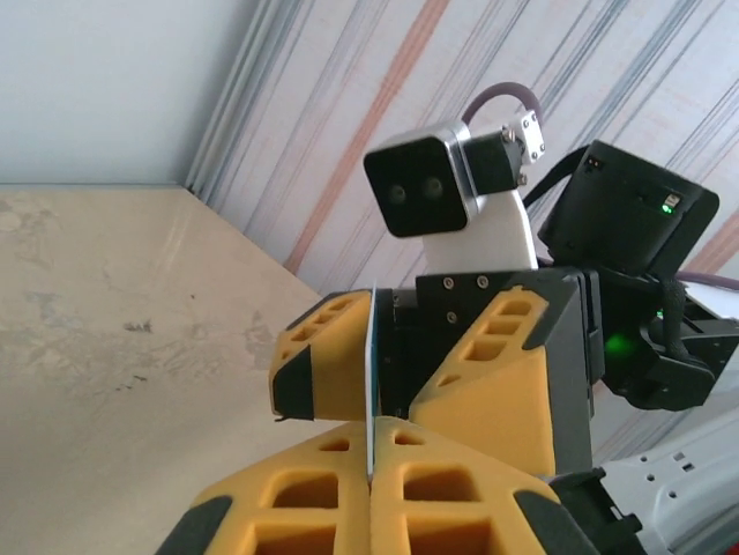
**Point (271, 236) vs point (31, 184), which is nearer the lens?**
point (31, 184)

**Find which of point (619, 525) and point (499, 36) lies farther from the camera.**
point (499, 36)

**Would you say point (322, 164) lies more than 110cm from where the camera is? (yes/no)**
no

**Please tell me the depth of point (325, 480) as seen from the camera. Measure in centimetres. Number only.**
7.1

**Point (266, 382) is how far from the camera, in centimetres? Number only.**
51.9

